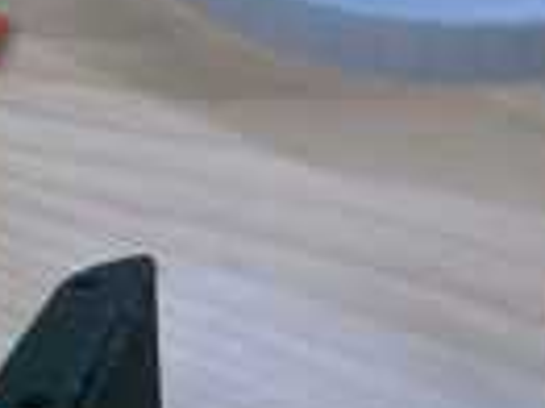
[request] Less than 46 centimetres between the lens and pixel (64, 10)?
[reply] yes
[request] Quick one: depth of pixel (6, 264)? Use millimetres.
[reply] Estimated at 165 millimetres.
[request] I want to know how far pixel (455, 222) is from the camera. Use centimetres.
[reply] Estimated at 16.6 centimetres.
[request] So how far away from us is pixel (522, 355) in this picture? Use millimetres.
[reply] Roughly 147 millimetres.
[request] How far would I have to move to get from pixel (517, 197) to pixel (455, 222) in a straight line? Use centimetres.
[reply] I'd say 1.4 centimetres.
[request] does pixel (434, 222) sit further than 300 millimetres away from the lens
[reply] no
